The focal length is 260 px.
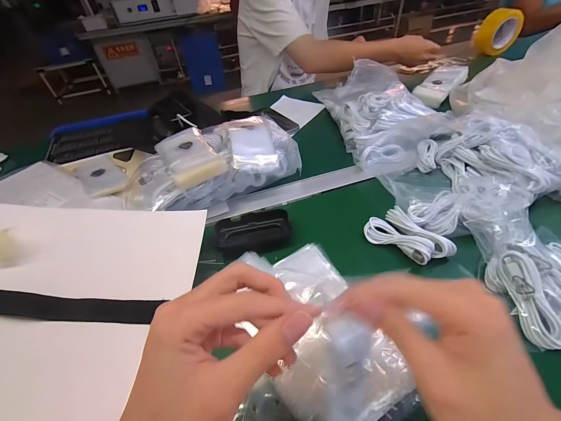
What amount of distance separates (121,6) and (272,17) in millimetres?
2132

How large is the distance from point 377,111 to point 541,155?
0.26 metres

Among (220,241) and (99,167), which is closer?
(220,241)

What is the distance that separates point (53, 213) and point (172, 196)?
0.466ft

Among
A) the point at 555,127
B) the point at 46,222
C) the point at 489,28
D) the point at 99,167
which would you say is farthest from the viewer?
the point at 489,28

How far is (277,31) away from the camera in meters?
0.74

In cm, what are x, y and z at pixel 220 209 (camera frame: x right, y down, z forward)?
(-9.9, -0.2, 43.3)

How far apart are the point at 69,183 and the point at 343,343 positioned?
0.56 metres

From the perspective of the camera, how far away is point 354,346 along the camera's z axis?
15.6 cm

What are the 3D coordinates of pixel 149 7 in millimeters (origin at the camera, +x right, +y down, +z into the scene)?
(-1070, -1660, 2146)

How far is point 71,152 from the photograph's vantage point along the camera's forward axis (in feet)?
2.04

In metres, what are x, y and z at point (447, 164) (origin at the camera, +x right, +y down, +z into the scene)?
(0.289, -0.080, 0.455)

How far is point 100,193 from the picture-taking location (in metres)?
0.46

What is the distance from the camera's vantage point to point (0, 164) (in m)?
0.59

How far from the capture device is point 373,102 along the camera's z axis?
521 millimetres

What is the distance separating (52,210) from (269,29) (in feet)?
2.31

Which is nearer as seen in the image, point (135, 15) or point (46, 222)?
point (46, 222)

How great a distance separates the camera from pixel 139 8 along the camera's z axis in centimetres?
211.9

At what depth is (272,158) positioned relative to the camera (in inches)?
16.42

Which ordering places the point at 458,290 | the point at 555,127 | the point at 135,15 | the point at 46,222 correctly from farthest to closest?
1. the point at 135,15
2. the point at 555,127
3. the point at 46,222
4. the point at 458,290

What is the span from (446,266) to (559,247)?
12.5 cm

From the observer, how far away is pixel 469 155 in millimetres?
428

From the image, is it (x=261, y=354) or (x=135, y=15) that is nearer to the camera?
(x=261, y=354)
